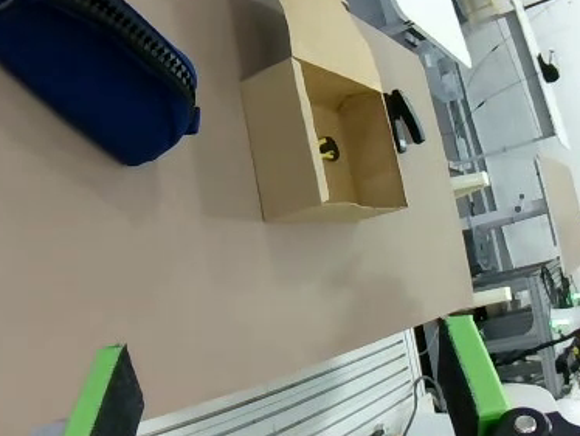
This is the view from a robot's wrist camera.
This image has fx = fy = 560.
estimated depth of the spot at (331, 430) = 0.91 metres.
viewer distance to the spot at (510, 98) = 3.90 metres.
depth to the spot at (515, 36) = 3.63 metres.
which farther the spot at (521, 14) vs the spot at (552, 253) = The spot at (552, 253).
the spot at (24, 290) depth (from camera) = 0.41 metres.
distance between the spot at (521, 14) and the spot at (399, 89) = 2.64 metres.
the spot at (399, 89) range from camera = 1.14 metres.
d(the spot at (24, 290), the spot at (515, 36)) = 3.93 metres.
